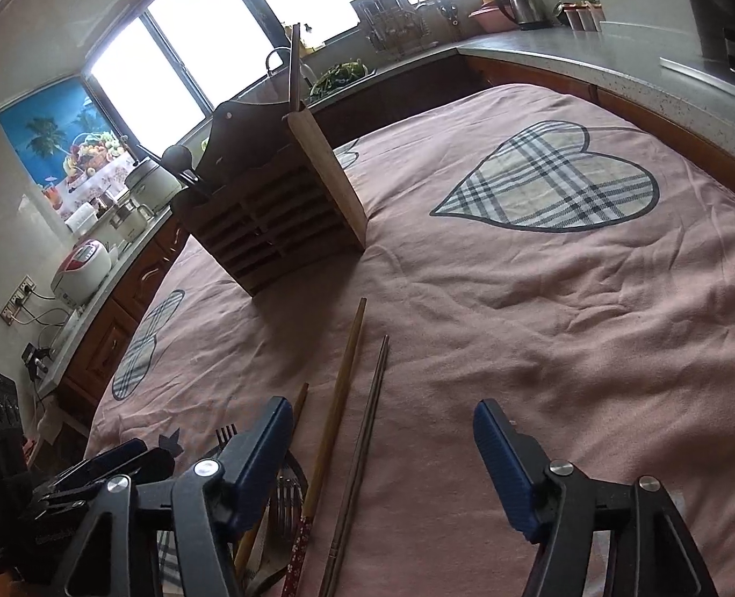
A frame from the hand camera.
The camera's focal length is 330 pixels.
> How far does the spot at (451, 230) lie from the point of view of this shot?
254 mm
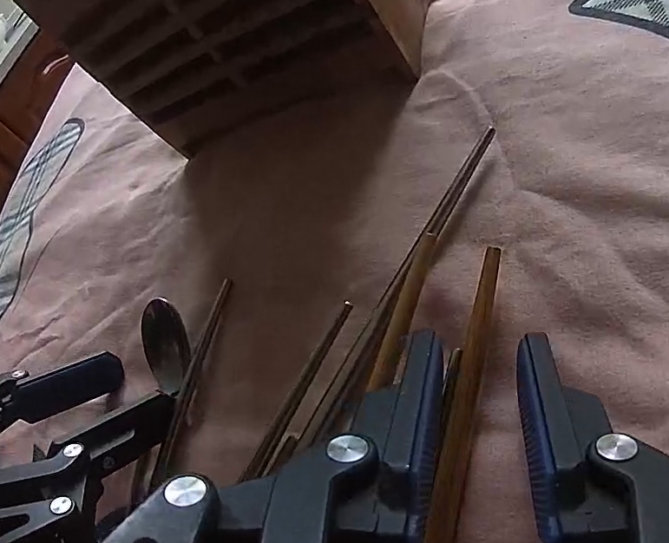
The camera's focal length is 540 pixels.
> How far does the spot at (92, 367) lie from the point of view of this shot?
214 mm
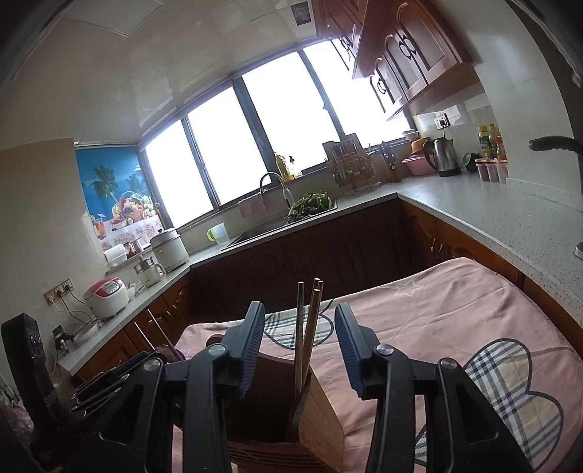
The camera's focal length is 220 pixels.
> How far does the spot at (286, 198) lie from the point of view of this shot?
1632 mm
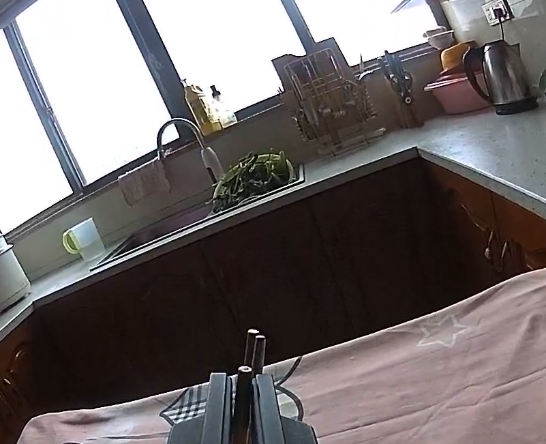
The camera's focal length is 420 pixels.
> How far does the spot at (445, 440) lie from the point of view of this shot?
281 mm
